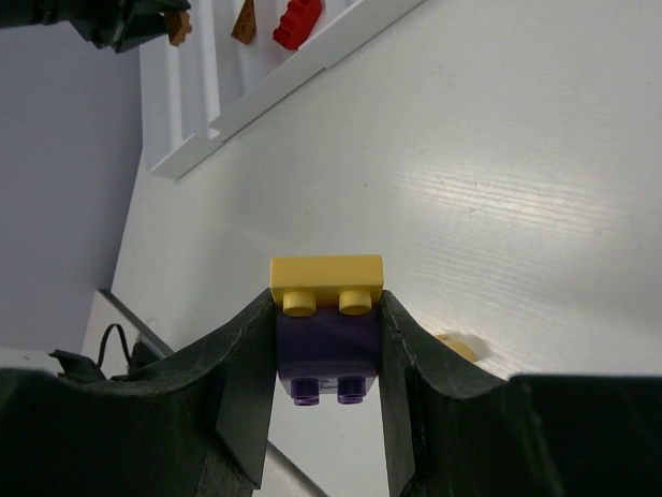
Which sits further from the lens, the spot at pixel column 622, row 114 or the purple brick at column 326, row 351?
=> the spot at pixel column 622, row 114
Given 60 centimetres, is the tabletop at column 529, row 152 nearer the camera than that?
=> yes
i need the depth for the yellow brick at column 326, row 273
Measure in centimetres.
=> 12 centimetres
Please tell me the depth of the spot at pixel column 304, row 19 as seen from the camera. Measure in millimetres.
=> 436 millimetres
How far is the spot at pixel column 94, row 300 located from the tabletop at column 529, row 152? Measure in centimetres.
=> 76 centimetres
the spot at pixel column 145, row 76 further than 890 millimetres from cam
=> no
